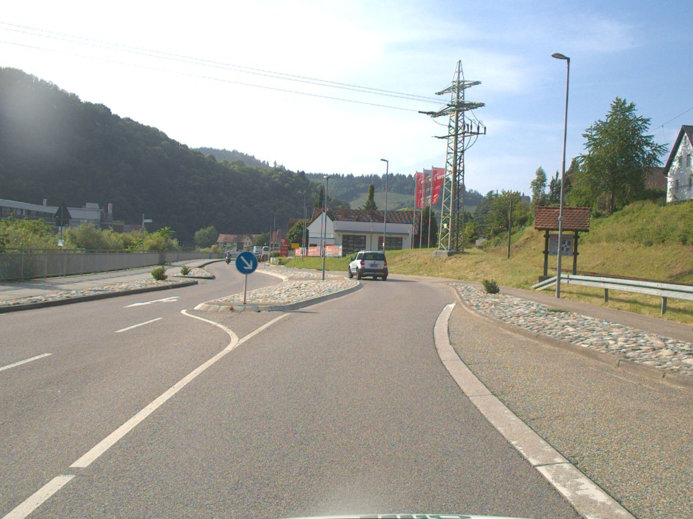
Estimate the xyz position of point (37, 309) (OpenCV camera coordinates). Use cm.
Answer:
(-793, 124, 1835)

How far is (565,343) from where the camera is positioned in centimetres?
1142

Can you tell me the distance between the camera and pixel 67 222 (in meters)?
32.6

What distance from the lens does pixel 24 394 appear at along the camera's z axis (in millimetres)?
7570

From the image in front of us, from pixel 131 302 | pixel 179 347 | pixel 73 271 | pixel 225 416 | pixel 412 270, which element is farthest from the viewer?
pixel 412 270

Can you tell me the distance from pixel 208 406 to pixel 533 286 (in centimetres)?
2375

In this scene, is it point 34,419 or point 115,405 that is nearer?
point 34,419

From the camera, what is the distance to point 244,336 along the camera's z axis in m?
12.7

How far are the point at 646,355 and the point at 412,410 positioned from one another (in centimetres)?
471

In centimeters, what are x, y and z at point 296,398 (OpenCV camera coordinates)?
(-52, 139, 739)

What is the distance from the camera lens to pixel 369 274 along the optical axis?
4036 cm

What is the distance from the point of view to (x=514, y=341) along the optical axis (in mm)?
11956

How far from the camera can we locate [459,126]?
49.8 meters

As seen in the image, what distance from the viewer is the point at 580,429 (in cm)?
604

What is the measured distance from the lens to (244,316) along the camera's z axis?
53.7 ft

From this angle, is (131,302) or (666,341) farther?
(131,302)

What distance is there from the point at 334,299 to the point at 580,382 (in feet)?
48.4

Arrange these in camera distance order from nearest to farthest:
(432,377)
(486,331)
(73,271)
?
1. (432,377)
2. (486,331)
3. (73,271)

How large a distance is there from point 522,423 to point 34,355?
7.36m

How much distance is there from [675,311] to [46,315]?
1502 centimetres

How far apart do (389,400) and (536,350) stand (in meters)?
4.50

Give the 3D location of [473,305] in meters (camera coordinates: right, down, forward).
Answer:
(3.51, 1.20, 19.23)

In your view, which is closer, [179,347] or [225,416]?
[225,416]
